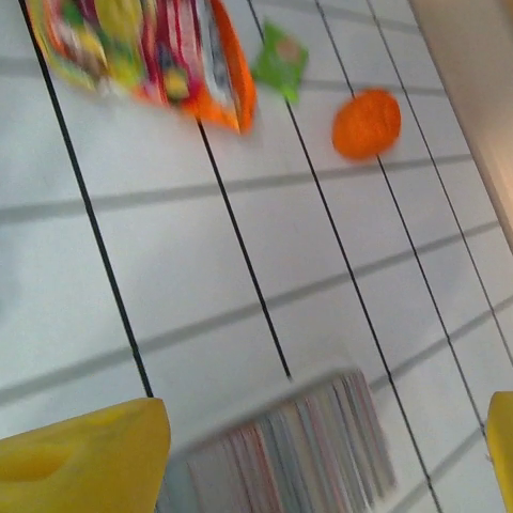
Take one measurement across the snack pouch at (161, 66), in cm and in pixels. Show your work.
Real size ≈ 13.9 cm
Edges: (49, 66), (247, 66)
Size in the image = 247 − 49 = 198 px
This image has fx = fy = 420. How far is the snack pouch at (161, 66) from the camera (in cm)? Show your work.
Distance from the camera = focal length × real size ÷ size in the image = 420 × 13.9 ÷ 198 = 29.5 cm
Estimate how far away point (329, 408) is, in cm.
27.2
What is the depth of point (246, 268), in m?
0.329
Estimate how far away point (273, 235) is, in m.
0.353
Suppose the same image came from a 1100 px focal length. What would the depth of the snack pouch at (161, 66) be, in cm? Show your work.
Distance from the camera = focal length × real size ÷ size in the image = 1100 × 13.9 ÷ 198 = 77.2 cm
